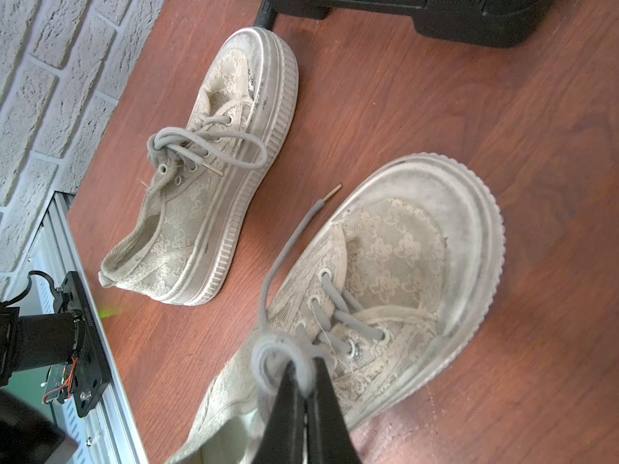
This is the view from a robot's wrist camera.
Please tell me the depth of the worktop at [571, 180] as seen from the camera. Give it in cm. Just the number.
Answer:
13.7
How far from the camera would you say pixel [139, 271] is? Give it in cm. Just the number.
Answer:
20.4
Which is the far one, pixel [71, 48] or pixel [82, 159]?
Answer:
pixel [82, 159]
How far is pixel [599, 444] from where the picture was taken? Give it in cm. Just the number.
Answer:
12.3
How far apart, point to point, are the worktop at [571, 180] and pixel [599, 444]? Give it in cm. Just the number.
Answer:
11.7
